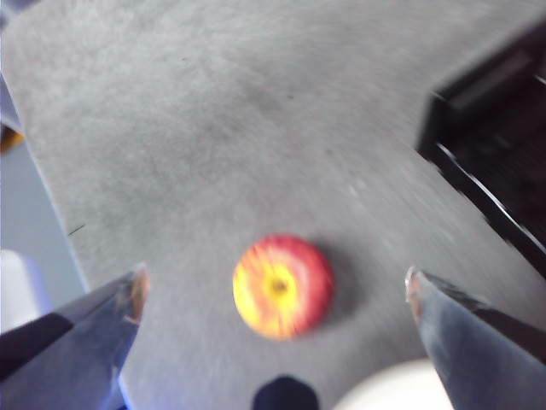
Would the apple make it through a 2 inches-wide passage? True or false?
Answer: False
